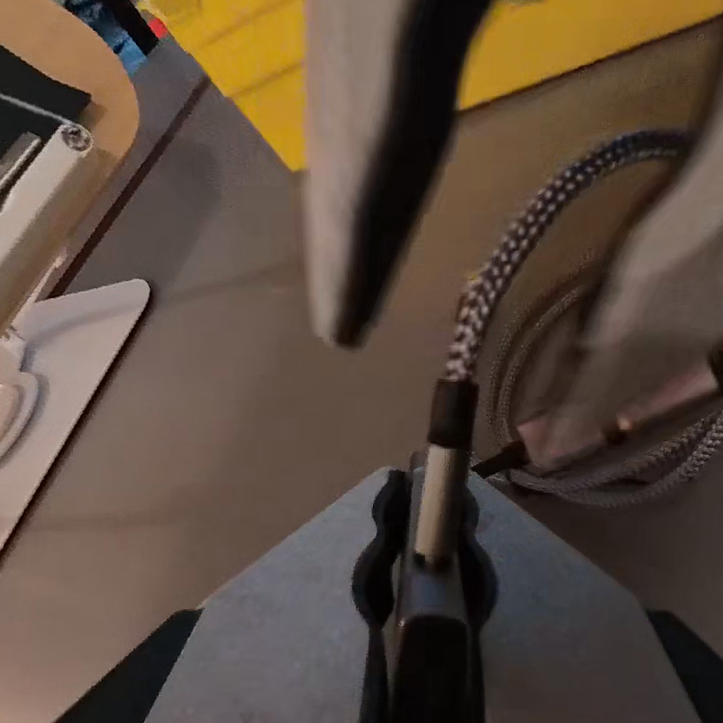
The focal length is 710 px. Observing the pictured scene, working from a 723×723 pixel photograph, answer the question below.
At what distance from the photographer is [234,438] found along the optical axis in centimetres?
31.9

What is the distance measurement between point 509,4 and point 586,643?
32.0 centimetres

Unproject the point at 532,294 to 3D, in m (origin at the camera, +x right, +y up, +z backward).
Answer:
(0.065, 0.022, -0.277)

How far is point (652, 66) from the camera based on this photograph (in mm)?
331

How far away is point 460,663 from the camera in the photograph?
0.077 m

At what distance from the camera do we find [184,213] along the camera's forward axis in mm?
509

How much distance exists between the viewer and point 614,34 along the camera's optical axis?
0.341 m

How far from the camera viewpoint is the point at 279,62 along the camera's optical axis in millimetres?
393

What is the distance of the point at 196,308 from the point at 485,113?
0.589ft

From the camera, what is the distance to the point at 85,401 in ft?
1.341

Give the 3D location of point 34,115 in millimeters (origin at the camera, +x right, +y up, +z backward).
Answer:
(-148, 104, -385)

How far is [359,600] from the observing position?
93 mm

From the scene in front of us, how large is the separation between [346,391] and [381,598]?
192 millimetres
